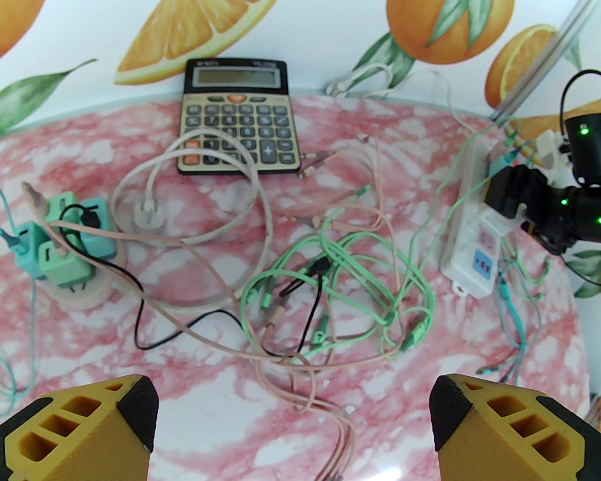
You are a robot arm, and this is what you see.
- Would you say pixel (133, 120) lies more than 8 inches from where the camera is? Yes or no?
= yes
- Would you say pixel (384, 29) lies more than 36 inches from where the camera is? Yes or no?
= no
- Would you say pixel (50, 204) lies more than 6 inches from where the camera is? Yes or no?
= yes
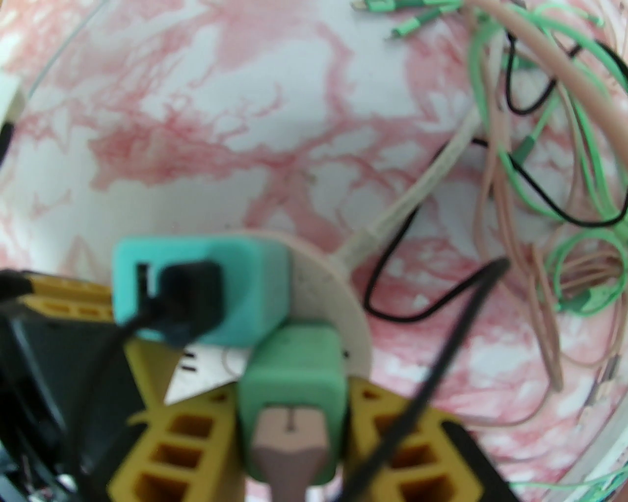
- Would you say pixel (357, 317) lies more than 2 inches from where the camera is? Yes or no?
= yes
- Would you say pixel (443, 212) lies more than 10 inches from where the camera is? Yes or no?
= no
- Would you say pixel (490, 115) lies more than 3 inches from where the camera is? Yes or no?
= yes
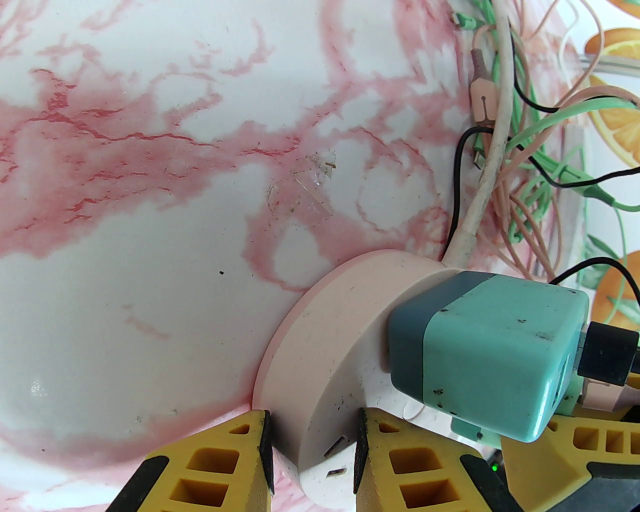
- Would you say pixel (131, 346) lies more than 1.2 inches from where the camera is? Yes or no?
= yes
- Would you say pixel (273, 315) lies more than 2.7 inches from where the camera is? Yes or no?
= yes
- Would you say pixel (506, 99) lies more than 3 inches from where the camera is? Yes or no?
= yes
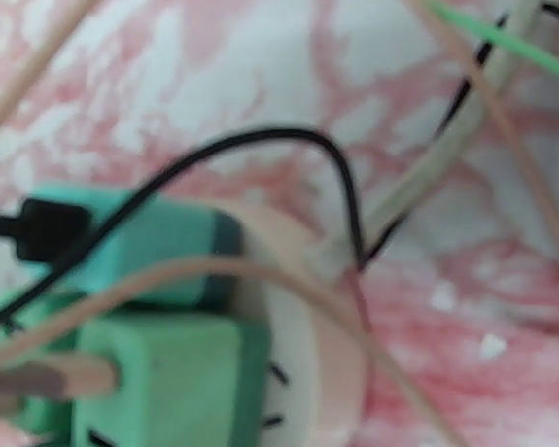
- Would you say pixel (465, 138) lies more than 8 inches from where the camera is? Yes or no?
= no
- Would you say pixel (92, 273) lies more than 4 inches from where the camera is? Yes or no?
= yes
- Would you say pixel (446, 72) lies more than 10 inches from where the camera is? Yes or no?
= no
